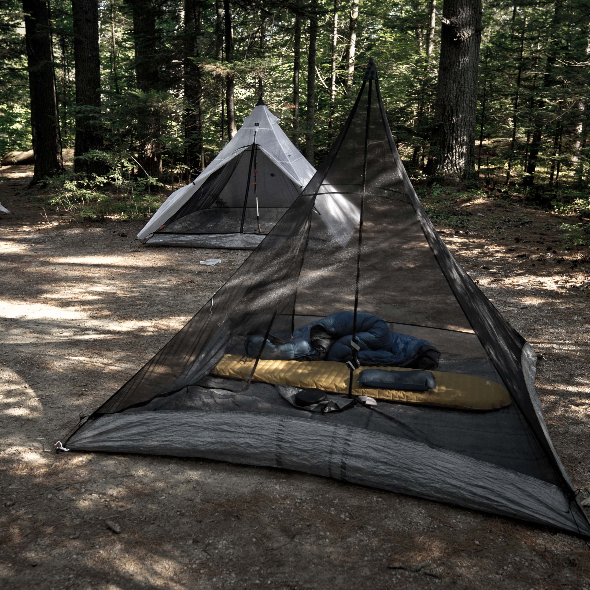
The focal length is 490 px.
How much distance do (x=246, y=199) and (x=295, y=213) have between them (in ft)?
19.3

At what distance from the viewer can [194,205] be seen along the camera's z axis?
9000 millimetres

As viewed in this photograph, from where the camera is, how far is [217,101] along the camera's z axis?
11344 millimetres

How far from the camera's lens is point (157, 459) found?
3.01m

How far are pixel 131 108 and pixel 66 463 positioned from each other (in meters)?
9.04

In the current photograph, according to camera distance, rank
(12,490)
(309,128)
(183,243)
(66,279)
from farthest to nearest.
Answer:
(309,128) > (183,243) > (66,279) > (12,490)

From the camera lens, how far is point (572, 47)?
1209cm

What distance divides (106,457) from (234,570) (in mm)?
1230

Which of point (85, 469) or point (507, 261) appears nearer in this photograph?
point (85, 469)

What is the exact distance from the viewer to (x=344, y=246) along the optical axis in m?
3.31

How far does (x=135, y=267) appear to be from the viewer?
25.2 ft

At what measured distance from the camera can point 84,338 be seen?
16.3ft

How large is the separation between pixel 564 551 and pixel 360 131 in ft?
8.55

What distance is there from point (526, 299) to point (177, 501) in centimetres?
500

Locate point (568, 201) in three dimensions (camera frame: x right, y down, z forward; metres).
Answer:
(6.13, -2.10, 10.95)

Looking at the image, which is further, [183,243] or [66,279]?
[183,243]

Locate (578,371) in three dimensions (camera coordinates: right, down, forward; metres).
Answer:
(2.43, 0.65, 4.18)

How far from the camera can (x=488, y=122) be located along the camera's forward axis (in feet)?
41.8

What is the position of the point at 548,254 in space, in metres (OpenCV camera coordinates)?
(3.92, -0.63, 7.54)

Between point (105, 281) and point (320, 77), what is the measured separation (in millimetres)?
10809

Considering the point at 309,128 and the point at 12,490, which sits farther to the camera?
the point at 309,128

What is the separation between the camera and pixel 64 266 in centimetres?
784

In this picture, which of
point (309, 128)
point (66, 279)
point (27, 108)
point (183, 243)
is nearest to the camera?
point (66, 279)
